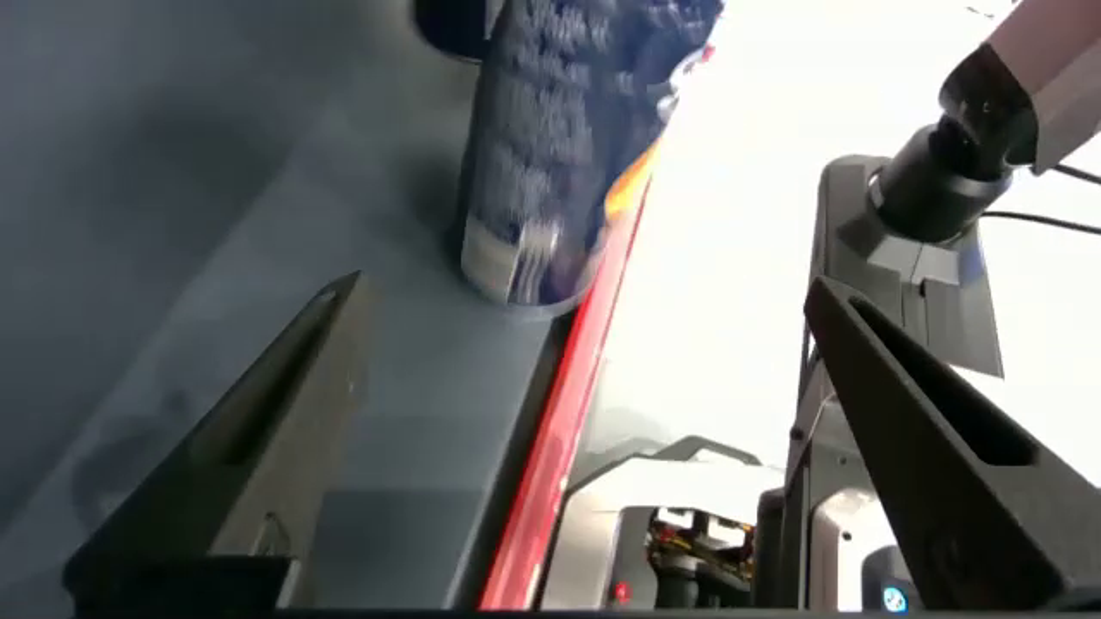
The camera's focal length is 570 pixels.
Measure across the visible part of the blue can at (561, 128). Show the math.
True size ≈ 4.8 cm
Edge pixels: (479, 89), (629, 161)
Size in the image = sqrt((629 - 479)^2 + (161 - 89)^2) = 166 px
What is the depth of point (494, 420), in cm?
20.9
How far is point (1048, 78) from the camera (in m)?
0.35
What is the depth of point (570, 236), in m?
0.19
